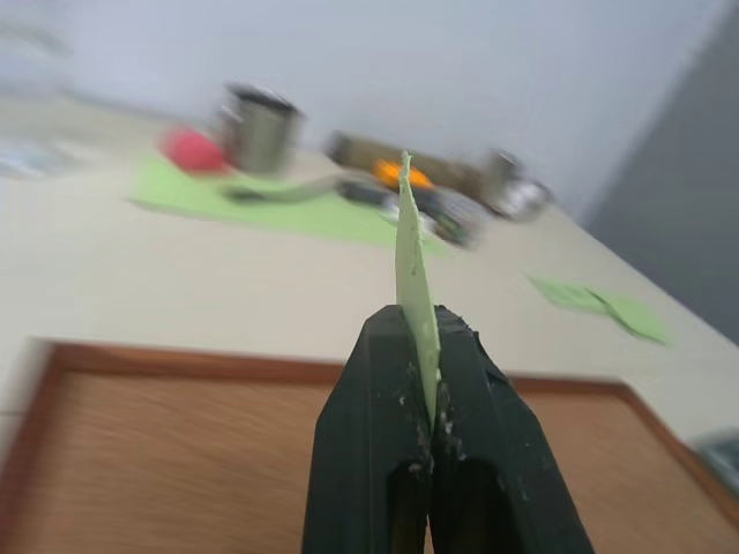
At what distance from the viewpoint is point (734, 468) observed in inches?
13.25

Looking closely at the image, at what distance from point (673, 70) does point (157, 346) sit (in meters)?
0.97

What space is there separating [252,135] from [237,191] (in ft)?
0.22

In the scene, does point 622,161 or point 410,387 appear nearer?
point 410,387

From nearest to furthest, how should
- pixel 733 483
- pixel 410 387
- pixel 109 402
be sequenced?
1. pixel 410 387
2. pixel 109 402
3. pixel 733 483

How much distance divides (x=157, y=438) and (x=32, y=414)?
5.0 centimetres

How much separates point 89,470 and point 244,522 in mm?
64

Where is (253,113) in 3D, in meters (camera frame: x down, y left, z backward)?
(-0.170, 0.117, -0.459)

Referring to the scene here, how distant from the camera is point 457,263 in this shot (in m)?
0.48

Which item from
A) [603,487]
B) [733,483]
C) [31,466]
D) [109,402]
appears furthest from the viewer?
[733,483]

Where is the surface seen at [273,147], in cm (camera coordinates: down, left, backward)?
(-14.3, 10.3, -48.6)

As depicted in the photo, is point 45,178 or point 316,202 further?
point 316,202

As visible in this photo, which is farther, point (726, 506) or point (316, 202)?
point (316, 202)

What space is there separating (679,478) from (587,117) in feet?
2.23

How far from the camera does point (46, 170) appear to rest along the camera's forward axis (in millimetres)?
361

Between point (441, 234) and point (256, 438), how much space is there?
1.188 ft

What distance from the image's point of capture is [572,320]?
0.46 meters

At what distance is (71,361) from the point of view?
8.42 inches

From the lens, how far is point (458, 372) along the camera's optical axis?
0.221 feet

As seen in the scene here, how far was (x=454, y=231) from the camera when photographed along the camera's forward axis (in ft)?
1.70

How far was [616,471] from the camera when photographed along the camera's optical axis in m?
0.28

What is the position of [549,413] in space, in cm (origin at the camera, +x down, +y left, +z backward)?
(9.1, -12.2, -30.6)

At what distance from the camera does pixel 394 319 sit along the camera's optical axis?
81mm
